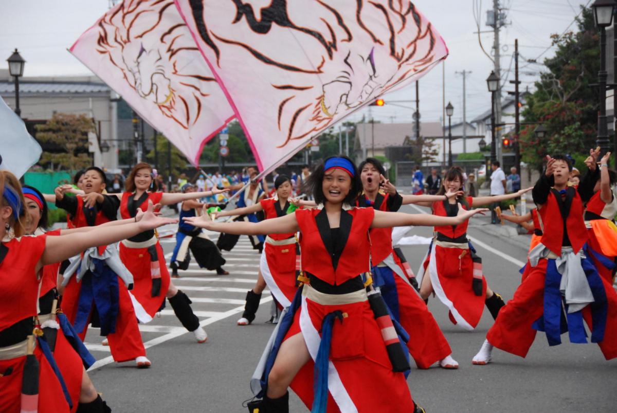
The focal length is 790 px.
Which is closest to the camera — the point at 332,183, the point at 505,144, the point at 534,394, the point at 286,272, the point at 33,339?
the point at 33,339

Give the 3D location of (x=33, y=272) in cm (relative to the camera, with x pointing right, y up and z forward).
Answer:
(-142, -34, 408)

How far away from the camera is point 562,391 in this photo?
6418 mm

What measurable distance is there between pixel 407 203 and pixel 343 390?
115 inches

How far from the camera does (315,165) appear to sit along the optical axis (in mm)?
5324

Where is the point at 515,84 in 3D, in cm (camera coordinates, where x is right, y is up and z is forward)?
(932, 551, 3575)

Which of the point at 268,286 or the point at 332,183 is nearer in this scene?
the point at 332,183

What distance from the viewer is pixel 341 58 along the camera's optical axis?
6848 mm

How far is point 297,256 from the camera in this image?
373 inches

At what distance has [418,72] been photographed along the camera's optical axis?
6723 mm

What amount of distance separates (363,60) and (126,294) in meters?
3.12

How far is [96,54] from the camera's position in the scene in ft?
25.1

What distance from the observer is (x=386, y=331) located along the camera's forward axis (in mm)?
4844

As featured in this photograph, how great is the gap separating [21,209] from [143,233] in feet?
14.4

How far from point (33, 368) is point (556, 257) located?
15.5ft

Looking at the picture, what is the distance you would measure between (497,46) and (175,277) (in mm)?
32782

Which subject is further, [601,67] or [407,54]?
[601,67]

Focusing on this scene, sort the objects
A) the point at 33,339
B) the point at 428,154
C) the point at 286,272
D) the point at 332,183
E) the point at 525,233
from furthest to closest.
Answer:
the point at 428,154 > the point at 525,233 > the point at 286,272 > the point at 332,183 > the point at 33,339

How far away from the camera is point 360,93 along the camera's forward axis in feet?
22.2

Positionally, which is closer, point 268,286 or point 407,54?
point 407,54

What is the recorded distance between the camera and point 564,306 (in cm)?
714

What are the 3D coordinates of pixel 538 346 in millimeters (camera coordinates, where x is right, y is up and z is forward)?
(2373, -1451, 8203)

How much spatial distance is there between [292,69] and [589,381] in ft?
12.0
